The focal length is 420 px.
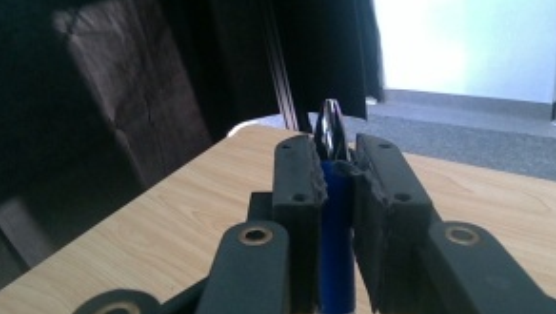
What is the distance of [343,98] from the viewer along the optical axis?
5.067 ft

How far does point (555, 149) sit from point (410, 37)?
0.73 m

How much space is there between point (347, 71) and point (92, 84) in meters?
0.84

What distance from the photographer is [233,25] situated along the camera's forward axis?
1.50 metres

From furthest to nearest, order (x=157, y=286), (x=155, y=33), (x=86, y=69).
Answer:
1. (x=155, y=33)
2. (x=86, y=69)
3. (x=157, y=286)

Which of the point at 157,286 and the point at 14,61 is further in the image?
the point at 14,61

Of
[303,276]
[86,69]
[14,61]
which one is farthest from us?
[86,69]

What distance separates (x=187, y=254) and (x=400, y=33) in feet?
5.30

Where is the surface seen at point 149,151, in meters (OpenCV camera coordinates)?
(-0.409, -0.019, 1.345)

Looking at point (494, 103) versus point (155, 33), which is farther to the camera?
point (494, 103)

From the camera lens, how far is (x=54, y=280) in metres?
0.46

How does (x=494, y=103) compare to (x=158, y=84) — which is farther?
(x=494, y=103)

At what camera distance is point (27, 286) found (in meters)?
0.46

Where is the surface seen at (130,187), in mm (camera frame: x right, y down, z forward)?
(-461, 95, 1323)

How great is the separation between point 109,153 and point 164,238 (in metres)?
0.86

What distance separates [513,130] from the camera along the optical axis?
157.5 cm

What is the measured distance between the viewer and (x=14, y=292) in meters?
0.46

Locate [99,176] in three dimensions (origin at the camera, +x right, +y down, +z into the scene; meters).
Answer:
(-0.519, 0.055, 1.236)

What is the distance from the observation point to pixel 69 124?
1140mm

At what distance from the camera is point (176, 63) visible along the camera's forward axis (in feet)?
4.43

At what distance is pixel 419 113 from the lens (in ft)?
6.03

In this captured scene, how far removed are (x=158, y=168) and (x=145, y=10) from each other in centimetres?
49.6

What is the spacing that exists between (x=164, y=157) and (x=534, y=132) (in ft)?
4.48
